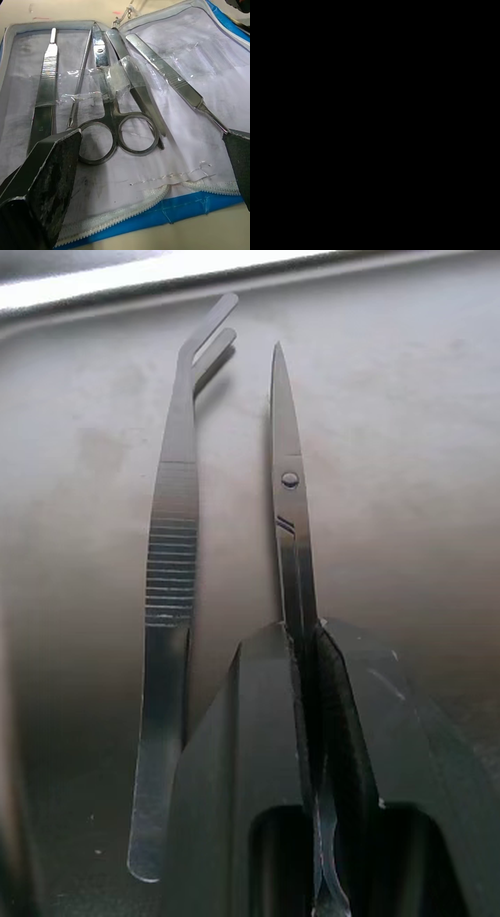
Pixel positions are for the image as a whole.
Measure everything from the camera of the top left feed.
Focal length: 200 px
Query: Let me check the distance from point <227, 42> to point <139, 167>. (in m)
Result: 0.109 m
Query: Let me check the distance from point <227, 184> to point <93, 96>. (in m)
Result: 0.079 m
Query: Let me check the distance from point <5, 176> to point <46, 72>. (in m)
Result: 0.068 m
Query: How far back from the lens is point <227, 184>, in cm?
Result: 8.1 cm
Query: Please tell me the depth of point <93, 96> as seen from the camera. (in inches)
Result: 4.5 in
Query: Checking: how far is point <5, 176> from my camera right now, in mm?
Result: 85 mm
